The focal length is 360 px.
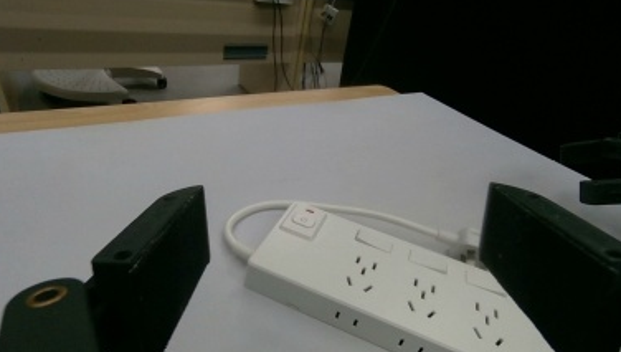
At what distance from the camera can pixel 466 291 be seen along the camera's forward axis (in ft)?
0.849

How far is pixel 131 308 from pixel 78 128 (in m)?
0.411

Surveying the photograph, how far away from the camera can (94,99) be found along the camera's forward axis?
5.224ft

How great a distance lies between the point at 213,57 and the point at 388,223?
1320 millimetres

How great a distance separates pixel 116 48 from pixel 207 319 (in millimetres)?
1331

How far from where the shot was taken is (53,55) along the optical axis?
1.184m

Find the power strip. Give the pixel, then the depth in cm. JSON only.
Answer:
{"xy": [402, 296], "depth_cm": 24.5}

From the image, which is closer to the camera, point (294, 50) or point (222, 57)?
point (222, 57)

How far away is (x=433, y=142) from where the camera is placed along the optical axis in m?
0.528

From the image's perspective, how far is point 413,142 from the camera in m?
0.516

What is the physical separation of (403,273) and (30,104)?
1.877m

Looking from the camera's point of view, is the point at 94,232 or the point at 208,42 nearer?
the point at 94,232

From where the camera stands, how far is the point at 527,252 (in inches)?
3.33

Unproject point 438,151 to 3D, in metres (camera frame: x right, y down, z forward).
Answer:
(0.179, -0.035, 0.505)

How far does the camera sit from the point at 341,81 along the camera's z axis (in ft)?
5.520

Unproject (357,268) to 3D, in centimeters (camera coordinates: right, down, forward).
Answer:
(3.4, 6.7, 26.0)

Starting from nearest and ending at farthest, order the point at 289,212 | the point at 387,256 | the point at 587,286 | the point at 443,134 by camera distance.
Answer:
the point at 587,286 → the point at 387,256 → the point at 289,212 → the point at 443,134

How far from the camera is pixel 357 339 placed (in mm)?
238
